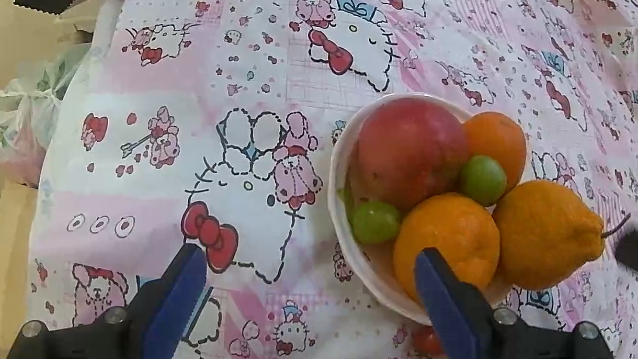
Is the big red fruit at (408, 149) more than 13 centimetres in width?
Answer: no
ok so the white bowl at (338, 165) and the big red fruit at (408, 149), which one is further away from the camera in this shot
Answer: the white bowl
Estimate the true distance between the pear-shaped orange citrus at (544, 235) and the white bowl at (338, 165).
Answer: 16.0 centimetres
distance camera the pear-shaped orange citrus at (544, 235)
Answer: 17.3 centimetres
